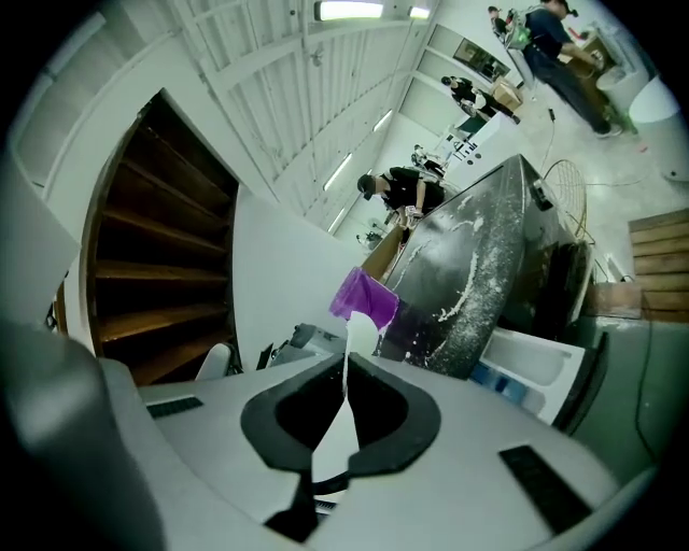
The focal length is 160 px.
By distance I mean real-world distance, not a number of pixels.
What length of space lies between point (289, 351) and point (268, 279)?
1168mm

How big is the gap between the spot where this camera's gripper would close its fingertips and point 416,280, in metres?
0.402

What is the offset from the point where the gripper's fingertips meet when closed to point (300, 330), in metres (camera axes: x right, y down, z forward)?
(-0.330, 0.357, 1.011)

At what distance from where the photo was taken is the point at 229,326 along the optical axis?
1375mm

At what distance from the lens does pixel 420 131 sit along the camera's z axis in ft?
13.066

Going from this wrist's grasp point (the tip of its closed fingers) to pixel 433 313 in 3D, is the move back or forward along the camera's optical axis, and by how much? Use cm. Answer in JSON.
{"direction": "forward", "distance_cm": 19.0}

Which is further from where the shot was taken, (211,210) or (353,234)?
(353,234)

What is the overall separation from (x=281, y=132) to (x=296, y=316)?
2.277 metres

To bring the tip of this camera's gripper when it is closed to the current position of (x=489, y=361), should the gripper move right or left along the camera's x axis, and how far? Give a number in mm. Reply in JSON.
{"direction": "right", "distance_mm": 219}

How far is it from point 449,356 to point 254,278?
5.523 ft

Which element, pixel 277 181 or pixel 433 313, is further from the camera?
pixel 277 181

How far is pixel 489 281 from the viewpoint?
0.202 meters

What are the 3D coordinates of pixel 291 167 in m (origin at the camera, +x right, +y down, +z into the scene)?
(-0.890, -1.698, 2.222)

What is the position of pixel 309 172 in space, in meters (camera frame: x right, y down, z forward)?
(-0.756, -2.031, 2.884)

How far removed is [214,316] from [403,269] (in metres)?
1.545

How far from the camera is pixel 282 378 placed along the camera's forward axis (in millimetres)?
66

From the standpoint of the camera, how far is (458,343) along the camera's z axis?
201 mm

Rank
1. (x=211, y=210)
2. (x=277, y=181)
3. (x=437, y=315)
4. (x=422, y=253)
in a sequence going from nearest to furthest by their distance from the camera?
(x=437, y=315)
(x=422, y=253)
(x=211, y=210)
(x=277, y=181)

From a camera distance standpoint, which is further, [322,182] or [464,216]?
[322,182]

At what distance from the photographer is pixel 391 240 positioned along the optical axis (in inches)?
48.29

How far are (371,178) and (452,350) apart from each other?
5.092 feet

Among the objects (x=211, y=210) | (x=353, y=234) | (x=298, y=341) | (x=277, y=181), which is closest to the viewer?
(x=298, y=341)

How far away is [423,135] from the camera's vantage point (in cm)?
405.8

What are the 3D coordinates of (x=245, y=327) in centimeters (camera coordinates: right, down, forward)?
(-103.1, 54.2, 145.1)

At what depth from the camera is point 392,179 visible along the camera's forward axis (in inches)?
54.37

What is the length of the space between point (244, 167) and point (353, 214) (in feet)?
17.444

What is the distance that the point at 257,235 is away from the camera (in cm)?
153.0
